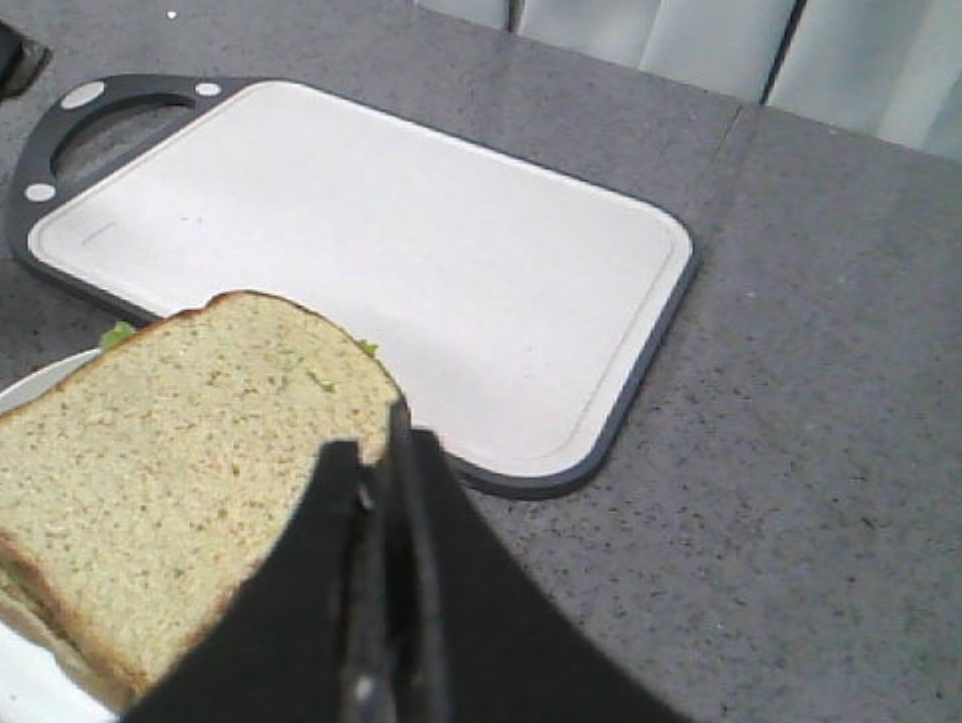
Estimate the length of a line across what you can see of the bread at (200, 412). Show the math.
Physical size: about 13.9 cm
Edge pixels: (25, 588), (304, 309)
Apparent size = sqrt((304 - 25)^2 + (588 - 309)^2) = 395 px
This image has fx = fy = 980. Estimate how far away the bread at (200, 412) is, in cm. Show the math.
Depth = focal length * physical size / apparent size = 980 * 13.9 / 395 = 34.5 cm
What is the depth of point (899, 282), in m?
0.55
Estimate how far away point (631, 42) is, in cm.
73.9
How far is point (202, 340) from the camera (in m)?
0.37
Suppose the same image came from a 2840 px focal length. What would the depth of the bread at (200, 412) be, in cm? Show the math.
Depth = focal length * physical size / apparent size = 2840 * 13.9 / 395 = 99.9 cm
